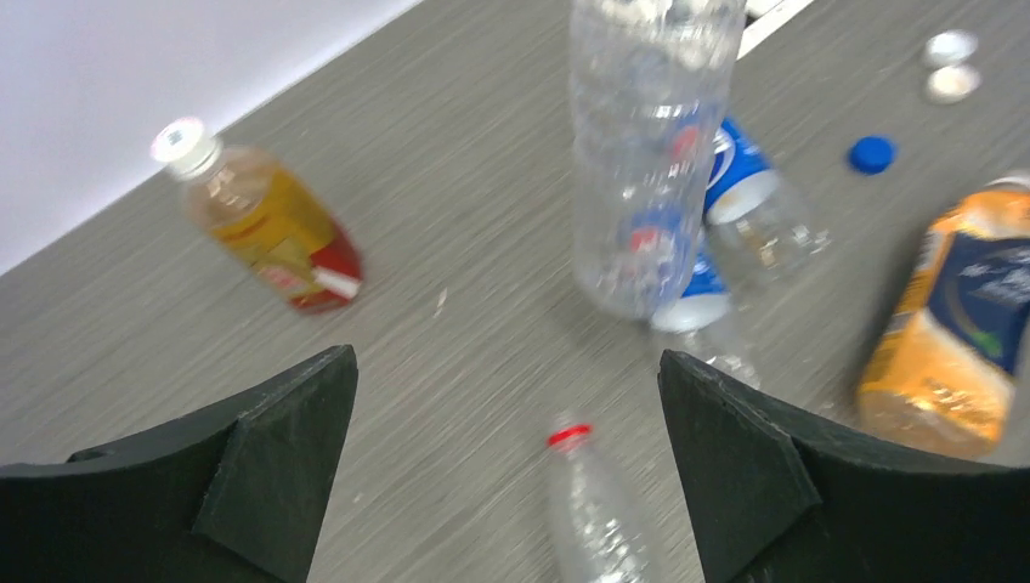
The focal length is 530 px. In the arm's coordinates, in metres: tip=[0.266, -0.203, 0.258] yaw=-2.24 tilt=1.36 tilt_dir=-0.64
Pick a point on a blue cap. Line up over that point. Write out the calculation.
Blue cap: pixel (870, 157)
Where the gripper would land: (558, 472)
Gap right in the picture: about 0.257 m
Gap up in the picture: about 0.234 m
Picture right, in the arm's axes = (cos(yaw), sin(yaw)) = (cos(-2.24), sin(-2.24)) = (-0.620, -0.784)
Picture up, in the arm's axes = (-sin(yaw), cos(yaw)) = (0.784, -0.620)
Move = gap right * picture right + gap up * picture up = 0.257 * (-0.620, -0.784) + 0.234 * (0.784, -0.620) = (0.024, -0.347) m
Target = tip + move = (0.266, -0.203) + (0.024, -0.347) = (0.290, -0.550) m
Distance to move = sqrt(0.024^2 + (-0.347)^2) = 0.348 m
Lined up before the move (within 0.02 m)? 0.348 >= 0.02, so no
